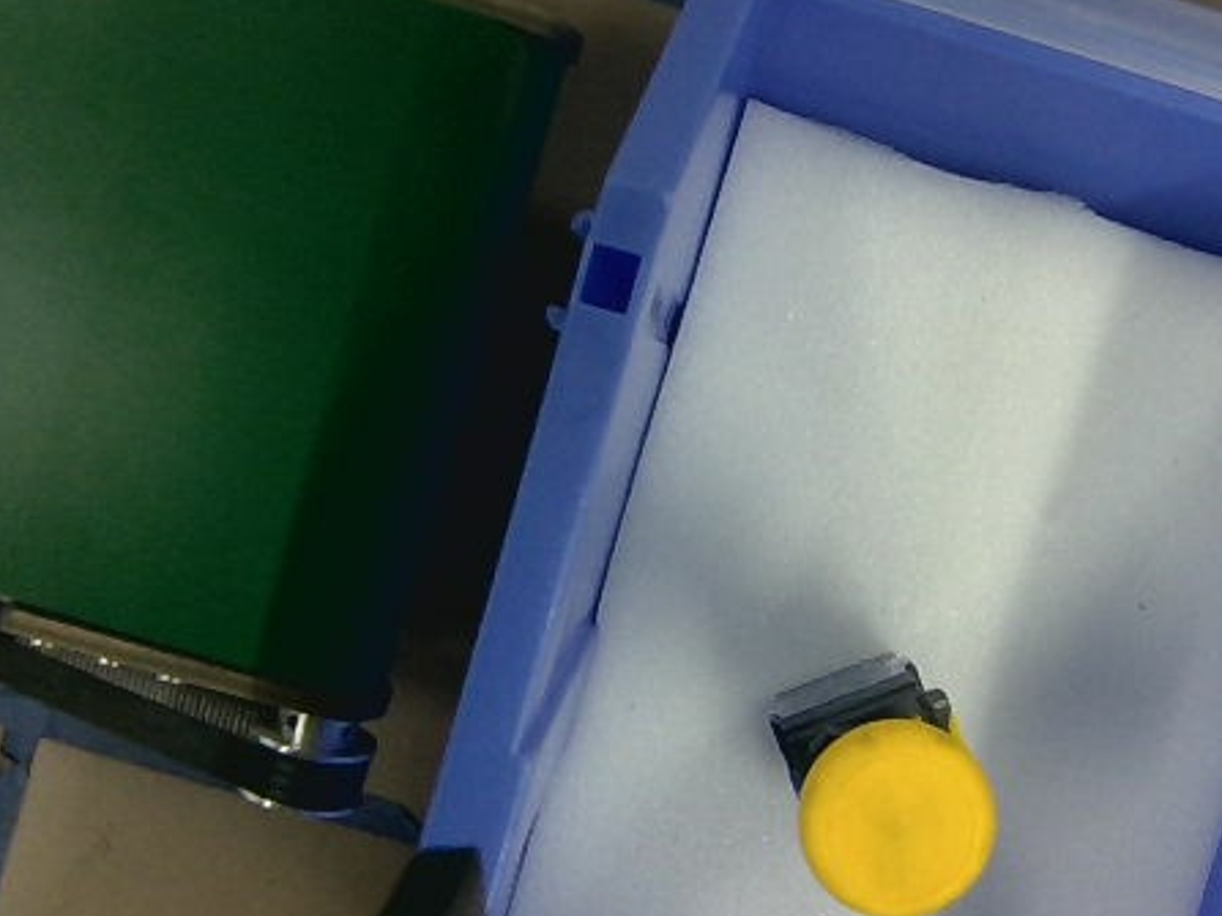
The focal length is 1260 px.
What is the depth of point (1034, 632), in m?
0.316
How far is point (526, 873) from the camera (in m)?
0.304
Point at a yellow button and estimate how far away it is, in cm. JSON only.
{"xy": [900, 821], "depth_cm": 26.1}
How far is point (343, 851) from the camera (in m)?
0.370
